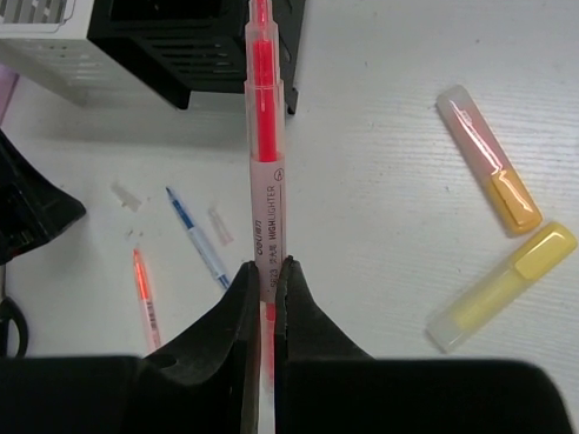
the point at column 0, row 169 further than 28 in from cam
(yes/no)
no
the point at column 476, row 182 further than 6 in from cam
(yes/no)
yes
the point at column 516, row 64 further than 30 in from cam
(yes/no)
no
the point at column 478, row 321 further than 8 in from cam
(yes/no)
yes
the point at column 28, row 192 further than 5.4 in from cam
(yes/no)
yes
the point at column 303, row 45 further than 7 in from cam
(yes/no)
yes
